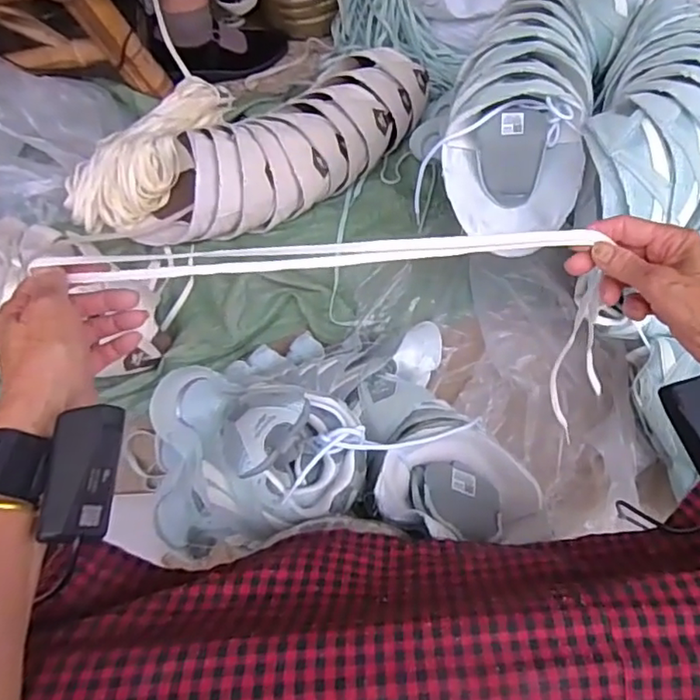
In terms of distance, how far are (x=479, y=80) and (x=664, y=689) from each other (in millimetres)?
592

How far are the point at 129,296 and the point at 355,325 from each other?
378mm

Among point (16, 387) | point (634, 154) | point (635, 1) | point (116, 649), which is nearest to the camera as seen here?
point (116, 649)

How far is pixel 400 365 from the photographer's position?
74.1cm

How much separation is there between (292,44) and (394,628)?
42.54 inches

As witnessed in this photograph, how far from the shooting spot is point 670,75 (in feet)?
1.75

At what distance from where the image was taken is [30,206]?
94.6 cm

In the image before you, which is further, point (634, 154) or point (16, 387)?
point (634, 154)

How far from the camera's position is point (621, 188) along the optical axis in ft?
1.74

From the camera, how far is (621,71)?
60.1 cm

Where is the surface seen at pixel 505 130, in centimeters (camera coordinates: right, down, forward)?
(18.2, -25.7, 63.2)

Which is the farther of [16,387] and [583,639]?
[16,387]

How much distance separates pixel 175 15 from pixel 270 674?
3.278 feet

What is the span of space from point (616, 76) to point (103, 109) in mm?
771

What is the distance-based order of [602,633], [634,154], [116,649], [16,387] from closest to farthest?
[602,633]
[116,649]
[16,387]
[634,154]

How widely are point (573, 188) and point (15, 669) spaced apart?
0.60 meters

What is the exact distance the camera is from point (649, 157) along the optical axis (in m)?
0.52

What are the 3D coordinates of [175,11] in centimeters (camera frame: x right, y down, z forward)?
(-28.2, -56.6, 97.1)

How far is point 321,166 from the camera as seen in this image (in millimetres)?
822

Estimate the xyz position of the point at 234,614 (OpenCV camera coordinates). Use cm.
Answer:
(-6.2, 15.2, 37.5)

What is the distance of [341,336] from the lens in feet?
2.67

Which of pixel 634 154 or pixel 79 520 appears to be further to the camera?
pixel 634 154

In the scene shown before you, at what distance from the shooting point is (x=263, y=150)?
0.80 meters
